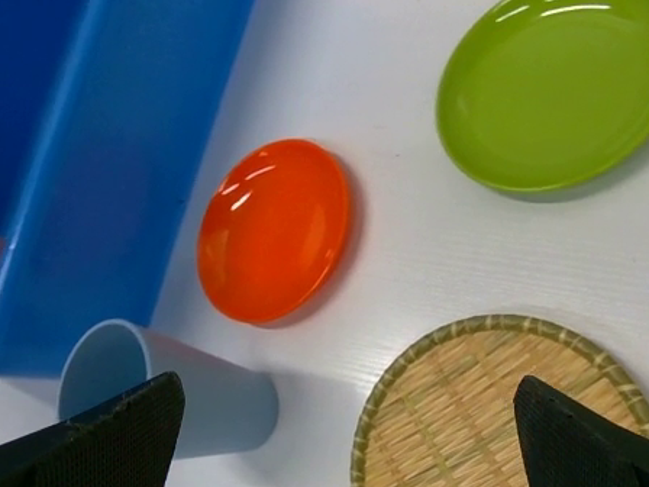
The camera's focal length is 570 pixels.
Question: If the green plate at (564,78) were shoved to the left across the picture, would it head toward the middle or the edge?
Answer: the middle

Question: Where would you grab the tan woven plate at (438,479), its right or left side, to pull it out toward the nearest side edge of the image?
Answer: right

